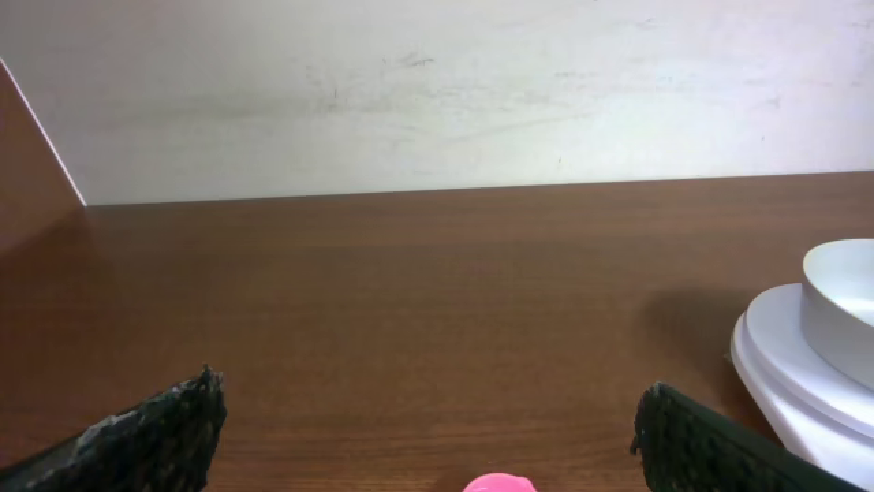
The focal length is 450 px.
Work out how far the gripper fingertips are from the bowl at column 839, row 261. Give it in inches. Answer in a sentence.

The fingertips are 13.2 inches from the bowl.

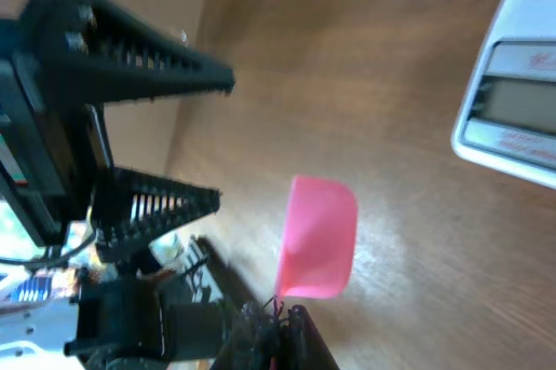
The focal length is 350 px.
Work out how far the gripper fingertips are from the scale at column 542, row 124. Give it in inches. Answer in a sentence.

The fingertips are 6.1 inches from the scale.

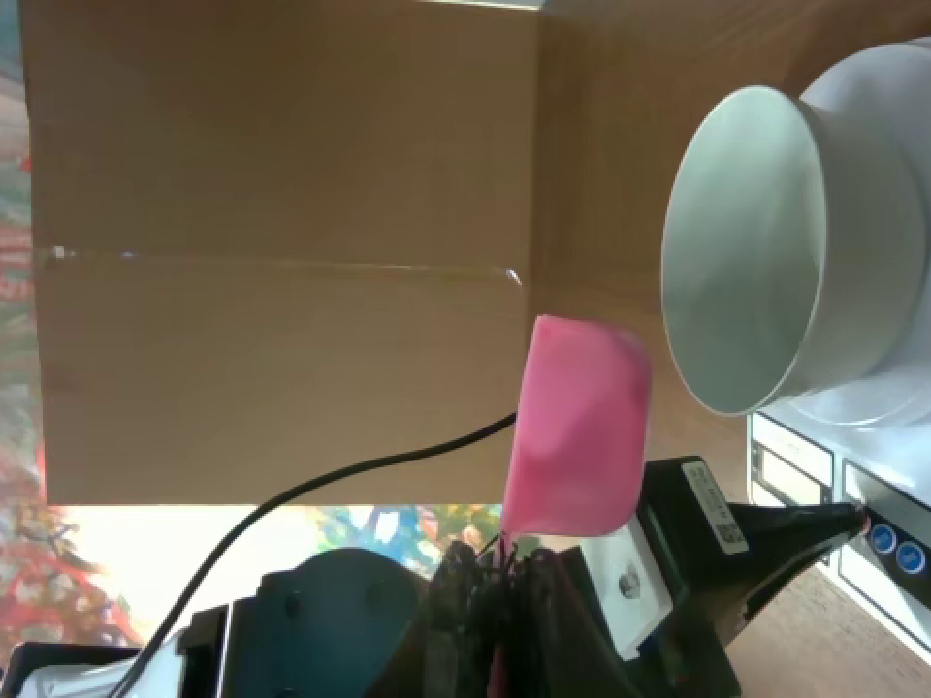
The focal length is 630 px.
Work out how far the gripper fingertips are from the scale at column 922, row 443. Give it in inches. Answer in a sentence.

The fingertips are 7.6 inches from the scale.

